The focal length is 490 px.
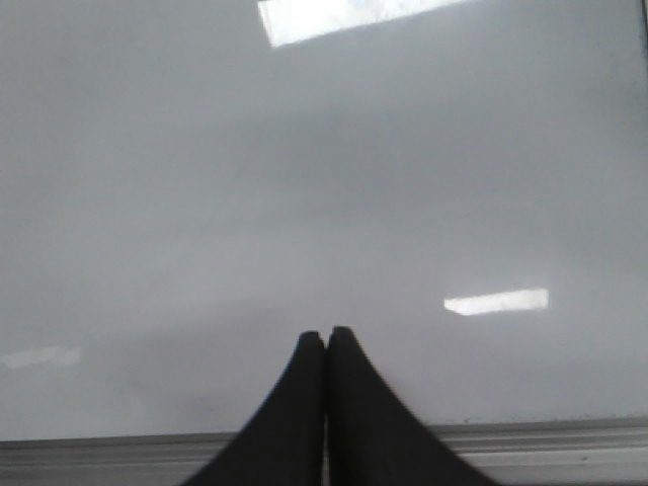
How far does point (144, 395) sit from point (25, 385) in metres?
0.046

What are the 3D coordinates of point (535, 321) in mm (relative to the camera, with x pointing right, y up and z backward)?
(66, -28, -158)

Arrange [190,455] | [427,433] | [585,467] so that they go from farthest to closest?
[190,455]
[585,467]
[427,433]

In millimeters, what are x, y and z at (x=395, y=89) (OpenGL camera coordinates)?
(23, 48, -167)

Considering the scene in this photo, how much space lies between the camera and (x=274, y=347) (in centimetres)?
17.0

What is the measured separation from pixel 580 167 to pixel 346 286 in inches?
3.32

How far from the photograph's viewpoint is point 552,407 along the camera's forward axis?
0.503ft

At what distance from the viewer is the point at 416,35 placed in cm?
16.4

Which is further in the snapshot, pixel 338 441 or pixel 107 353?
pixel 107 353

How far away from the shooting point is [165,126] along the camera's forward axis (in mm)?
177

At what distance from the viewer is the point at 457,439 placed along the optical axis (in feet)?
0.511

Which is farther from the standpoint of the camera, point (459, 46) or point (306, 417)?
point (459, 46)

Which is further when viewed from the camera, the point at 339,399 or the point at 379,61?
the point at 379,61

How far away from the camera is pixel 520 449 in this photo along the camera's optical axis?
0.152 metres

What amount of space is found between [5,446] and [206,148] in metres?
0.130

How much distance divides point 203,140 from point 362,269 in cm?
7.3

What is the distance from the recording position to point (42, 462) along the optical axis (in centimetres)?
17.7

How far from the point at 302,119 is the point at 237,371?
8.9 cm

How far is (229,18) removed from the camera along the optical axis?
170 millimetres

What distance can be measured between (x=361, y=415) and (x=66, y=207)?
0.148 metres

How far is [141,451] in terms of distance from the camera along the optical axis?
0.172m

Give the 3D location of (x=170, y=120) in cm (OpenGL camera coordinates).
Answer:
(-5.6, 4.0, -17.7)

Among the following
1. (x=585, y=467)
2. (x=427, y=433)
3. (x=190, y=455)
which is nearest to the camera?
(x=427, y=433)
